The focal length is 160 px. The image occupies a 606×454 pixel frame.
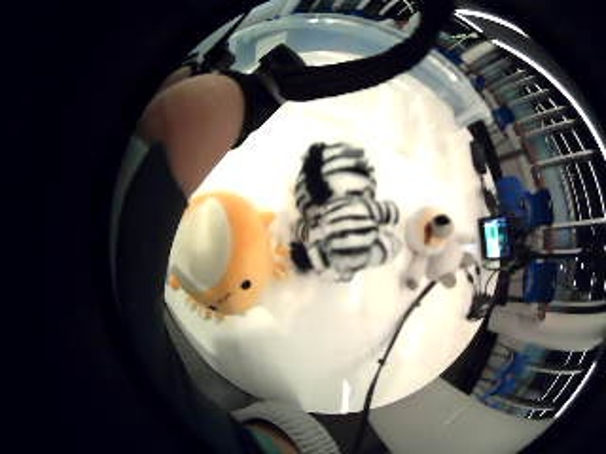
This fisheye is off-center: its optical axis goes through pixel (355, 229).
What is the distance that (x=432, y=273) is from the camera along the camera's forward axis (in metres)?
0.22

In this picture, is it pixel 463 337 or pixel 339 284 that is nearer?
pixel 339 284

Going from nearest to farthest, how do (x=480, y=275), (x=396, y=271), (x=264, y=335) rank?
(x=264, y=335) < (x=396, y=271) < (x=480, y=275)

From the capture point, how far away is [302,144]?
8.30 inches

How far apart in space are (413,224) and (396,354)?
250 millimetres

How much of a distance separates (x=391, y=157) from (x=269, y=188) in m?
0.22

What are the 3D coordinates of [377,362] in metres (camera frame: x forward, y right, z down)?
(0.210, 0.041, 0.242)

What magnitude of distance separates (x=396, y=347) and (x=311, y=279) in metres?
0.21

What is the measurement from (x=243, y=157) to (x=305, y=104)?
15.6cm

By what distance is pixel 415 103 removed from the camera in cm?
34.6

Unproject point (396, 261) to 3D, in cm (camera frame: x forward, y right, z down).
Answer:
(24.5, 6.8, 5.4)

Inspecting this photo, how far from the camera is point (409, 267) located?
0.23 m

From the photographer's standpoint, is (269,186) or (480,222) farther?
(480,222)

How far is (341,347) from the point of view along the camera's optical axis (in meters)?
0.20

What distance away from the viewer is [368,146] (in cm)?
25.6

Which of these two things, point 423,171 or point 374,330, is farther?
point 423,171

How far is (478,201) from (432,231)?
0.35m

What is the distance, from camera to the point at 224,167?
165 millimetres

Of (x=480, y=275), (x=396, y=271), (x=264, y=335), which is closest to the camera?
(x=264, y=335)

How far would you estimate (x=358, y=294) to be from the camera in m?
0.22

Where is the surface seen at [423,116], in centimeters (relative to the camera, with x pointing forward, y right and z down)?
(34.3, 19.7, -32.8)

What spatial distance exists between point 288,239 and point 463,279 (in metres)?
0.39

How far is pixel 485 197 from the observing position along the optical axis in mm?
376
